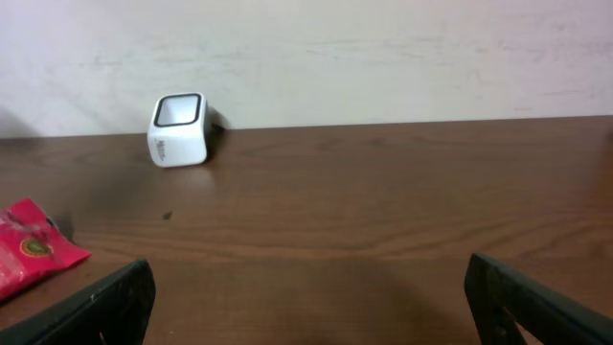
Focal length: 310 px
**Question:** How far away does the red snack bag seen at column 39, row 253 sit from the point where this was shot?
**Answer:** Approximately 0.312 meters

**Question:** If I wanted my jaws lined up with the red snack bag, how far would I slide sideways?
**Answer:** Left 0.269 meters

